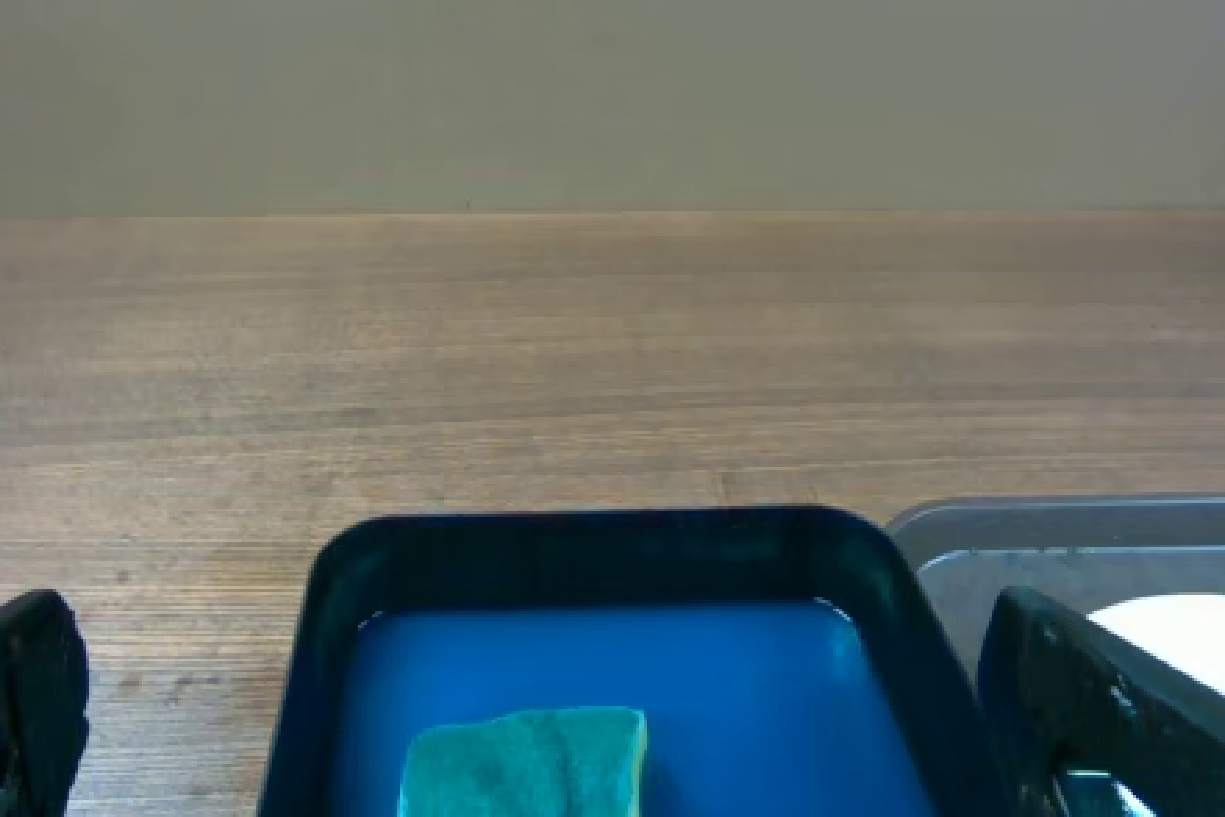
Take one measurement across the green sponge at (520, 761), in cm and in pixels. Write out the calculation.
True size ≈ 6.1 cm
Opposite edges: (406, 761), (643, 761)
Size in the image = 643 - 406 = 237 px
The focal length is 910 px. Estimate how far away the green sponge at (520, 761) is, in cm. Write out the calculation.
Depth = focal length * true size / size in the image = 910 * 6.1 / 237 = 23.4 cm
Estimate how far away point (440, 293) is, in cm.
52.4
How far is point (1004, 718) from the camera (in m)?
0.091
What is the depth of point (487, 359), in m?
0.460
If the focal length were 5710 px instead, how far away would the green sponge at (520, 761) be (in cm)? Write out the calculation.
Depth = focal length * true size / size in the image = 5710 * 6.1 / 237 = 147.0 cm
